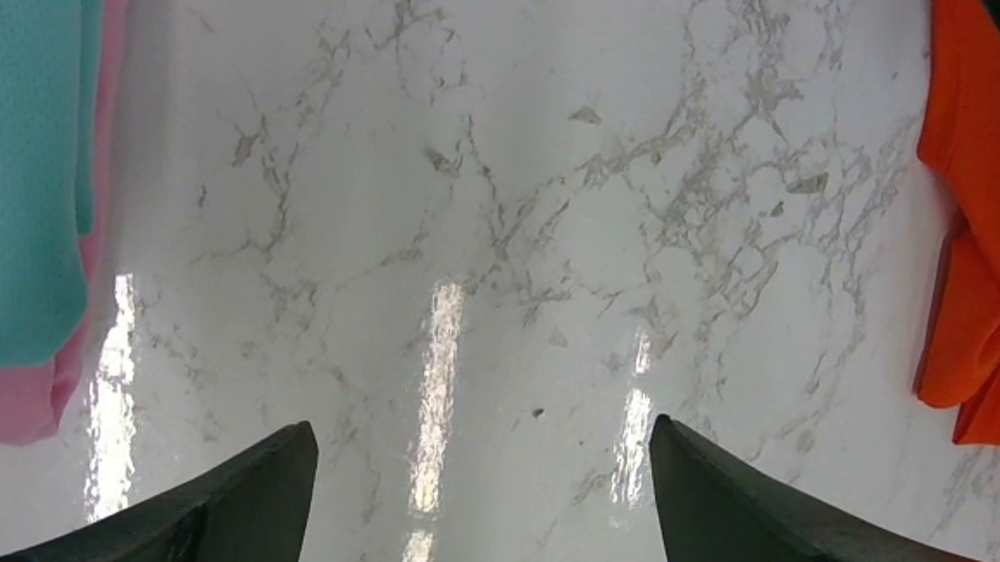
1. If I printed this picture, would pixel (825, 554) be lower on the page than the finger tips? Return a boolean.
true
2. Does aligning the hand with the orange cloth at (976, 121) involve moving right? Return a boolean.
true
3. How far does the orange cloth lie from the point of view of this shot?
333 mm
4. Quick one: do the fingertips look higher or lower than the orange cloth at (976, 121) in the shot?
lower
